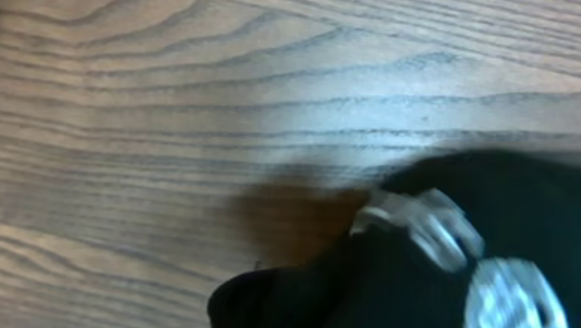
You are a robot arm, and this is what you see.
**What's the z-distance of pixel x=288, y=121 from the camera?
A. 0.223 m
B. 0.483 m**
A.

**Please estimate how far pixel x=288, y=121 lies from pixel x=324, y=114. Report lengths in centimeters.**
1.7 cm

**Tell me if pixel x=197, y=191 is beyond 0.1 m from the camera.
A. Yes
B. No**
A.

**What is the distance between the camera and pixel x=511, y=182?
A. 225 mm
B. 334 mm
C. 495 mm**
A.

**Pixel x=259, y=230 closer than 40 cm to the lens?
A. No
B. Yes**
B.

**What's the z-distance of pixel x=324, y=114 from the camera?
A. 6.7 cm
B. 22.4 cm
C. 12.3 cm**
B.

